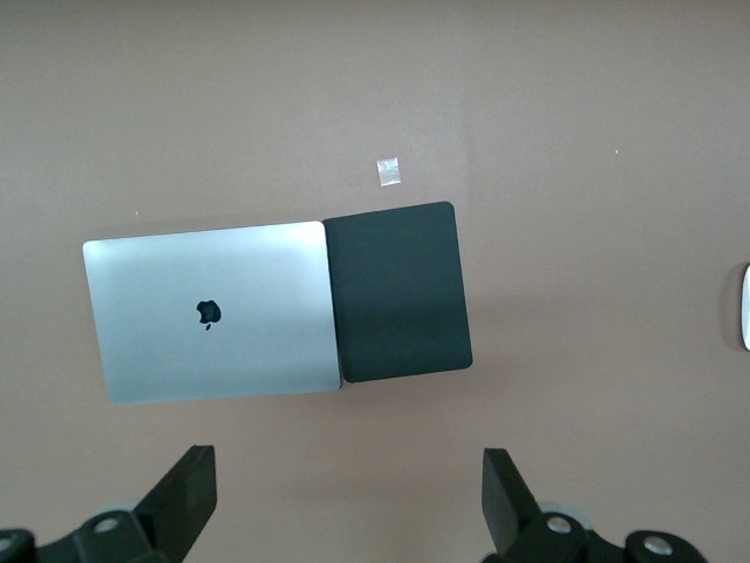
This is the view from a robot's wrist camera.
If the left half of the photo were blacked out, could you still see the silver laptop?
no

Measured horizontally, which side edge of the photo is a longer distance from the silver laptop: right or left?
right

